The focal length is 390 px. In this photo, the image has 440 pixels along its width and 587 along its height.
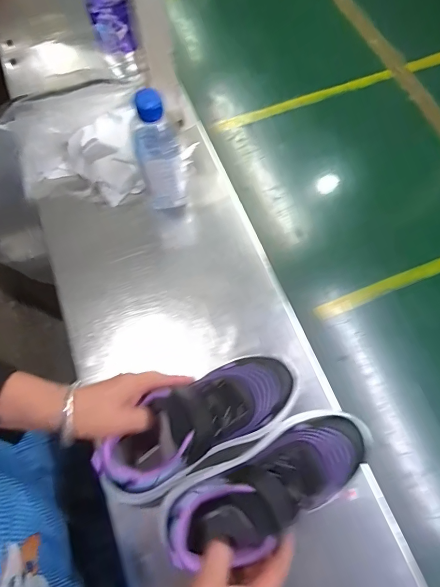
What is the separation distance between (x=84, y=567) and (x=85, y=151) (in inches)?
21.03

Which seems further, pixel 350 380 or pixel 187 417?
pixel 350 380

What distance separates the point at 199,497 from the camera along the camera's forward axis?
33.2cm

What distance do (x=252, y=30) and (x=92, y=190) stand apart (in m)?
0.551

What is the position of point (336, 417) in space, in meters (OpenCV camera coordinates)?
(0.120, 0.127, 0.396)

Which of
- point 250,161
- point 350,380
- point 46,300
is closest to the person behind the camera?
point 350,380

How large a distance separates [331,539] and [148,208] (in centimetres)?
45.2

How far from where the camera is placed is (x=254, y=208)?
0.575 metres

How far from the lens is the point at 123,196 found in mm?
550

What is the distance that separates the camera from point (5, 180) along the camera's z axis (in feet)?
2.111

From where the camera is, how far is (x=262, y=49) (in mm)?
838

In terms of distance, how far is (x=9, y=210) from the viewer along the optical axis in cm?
70.8

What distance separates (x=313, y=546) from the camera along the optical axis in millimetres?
394

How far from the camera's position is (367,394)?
46.8 centimetres

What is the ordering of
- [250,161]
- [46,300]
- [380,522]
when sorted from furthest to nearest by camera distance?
[46,300], [250,161], [380,522]

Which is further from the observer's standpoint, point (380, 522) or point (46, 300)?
point (46, 300)

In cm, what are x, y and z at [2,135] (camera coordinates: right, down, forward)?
(-31.5, -22.9, 55.7)

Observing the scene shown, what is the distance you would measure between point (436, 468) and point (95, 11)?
0.715 metres

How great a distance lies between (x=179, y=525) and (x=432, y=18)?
1.068m

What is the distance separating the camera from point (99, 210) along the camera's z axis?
54.8 cm

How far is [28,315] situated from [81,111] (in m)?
0.850

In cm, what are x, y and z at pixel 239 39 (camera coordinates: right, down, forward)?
(4.2, -53.8, 81.8)
